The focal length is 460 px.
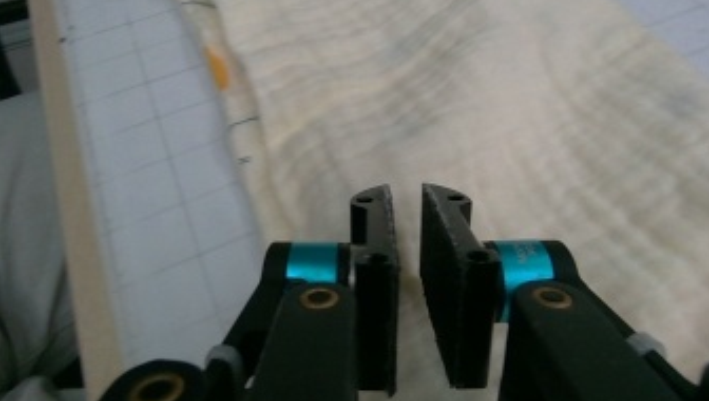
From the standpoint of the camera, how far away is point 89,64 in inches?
6.99

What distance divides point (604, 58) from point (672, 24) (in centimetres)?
3.7

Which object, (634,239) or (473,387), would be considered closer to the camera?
(473,387)

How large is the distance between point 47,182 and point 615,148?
0.34 meters

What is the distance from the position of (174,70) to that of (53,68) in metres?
0.05

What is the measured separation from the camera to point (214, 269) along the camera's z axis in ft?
0.42

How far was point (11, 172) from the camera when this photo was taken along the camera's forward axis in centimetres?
31.0

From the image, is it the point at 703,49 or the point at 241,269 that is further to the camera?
the point at 703,49

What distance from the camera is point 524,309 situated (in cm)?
6.4

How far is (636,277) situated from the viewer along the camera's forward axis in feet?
0.40

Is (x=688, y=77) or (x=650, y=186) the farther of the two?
(x=688, y=77)

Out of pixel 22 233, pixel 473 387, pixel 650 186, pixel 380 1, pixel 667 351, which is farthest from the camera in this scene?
pixel 22 233

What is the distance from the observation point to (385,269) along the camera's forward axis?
7.4 cm

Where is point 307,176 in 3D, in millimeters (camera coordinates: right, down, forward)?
(-15, -8, 145)

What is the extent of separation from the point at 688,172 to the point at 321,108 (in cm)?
11.9

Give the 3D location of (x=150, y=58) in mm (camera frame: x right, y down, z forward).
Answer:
(-79, -55, 178)

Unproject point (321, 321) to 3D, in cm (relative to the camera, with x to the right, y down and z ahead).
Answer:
(-0.4, 1.6, 6.1)

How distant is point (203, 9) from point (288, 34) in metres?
0.04

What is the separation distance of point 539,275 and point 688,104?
126 millimetres

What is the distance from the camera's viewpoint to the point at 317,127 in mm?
156

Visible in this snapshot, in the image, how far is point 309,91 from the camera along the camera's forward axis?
165 mm

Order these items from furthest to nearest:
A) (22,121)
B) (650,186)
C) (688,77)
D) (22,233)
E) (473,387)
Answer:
(22,121) → (22,233) → (688,77) → (650,186) → (473,387)

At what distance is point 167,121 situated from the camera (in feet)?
0.53
